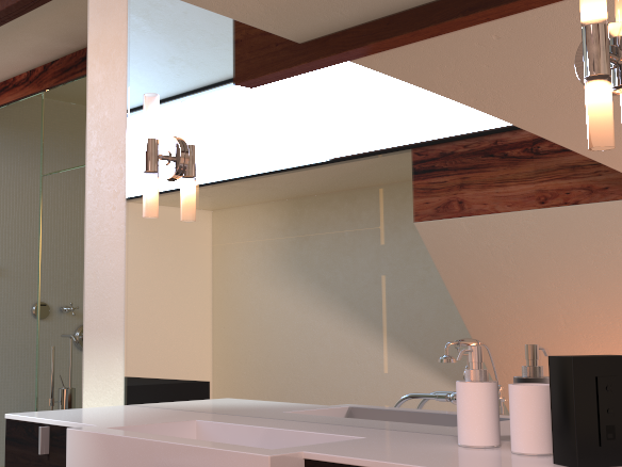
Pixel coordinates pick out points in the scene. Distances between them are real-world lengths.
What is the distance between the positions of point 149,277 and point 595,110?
4.42 feet

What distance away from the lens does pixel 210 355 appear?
233 centimetres

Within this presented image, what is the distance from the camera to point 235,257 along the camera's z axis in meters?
2.29

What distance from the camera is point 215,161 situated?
2.38 metres

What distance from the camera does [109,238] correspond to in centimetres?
270

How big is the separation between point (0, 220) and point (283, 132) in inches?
140

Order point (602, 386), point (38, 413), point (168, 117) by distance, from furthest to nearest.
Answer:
point (168, 117)
point (38, 413)
point (602, 386)

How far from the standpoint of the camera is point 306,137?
7.08 feet

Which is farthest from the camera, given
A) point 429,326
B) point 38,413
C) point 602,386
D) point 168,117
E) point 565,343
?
point 168,117

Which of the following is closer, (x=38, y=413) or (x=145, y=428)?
(x=145, y=428)

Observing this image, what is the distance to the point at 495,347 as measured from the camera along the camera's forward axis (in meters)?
1.77

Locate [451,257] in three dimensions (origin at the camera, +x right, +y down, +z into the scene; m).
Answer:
(0.27, 0.05, 1.85)

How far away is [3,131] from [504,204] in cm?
424

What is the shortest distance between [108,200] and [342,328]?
997 millimetres

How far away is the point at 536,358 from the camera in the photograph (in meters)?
1.71

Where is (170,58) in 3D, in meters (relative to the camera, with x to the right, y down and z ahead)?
(-0.38, -0.48, 2.55)

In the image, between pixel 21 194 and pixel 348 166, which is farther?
pixel 21 194

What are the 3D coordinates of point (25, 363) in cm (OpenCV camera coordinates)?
(-155, 70, 502)

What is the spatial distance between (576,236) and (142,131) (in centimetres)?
135

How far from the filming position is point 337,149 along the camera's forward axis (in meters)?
2.09

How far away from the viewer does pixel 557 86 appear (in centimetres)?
173

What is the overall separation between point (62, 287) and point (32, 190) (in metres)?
0.64
